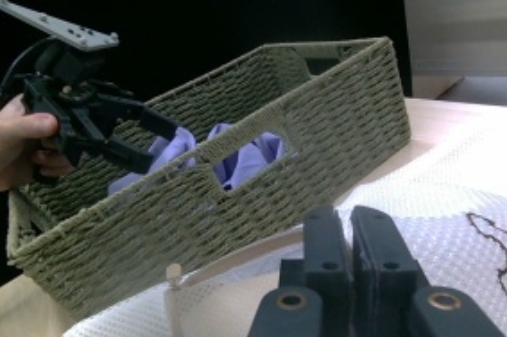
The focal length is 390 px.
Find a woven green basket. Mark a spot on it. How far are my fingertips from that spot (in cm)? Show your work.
Where the fingertips would meet: pixel (340, 237), depth: about 11.2 cm
Woven green basket: pixel (95, 244), depth: about 28.7 cm
Ahead = object depth - fingertip depth = 28.7 - 11.2 = 17.5 cm
Right of the fingertips: about -16.7 cm
Down from the fingertips: about 1.6 cm
Total distance = sqrt(ahead^2 + right^2 + down^2) = sqrt(17.5^2 + (-16.7)^2 + 1.6^2) = 24.2 cm
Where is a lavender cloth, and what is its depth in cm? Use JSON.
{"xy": [242, 165], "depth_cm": 38.9}
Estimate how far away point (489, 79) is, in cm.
142.5
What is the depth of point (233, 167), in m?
0.414
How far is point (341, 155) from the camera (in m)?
0.396
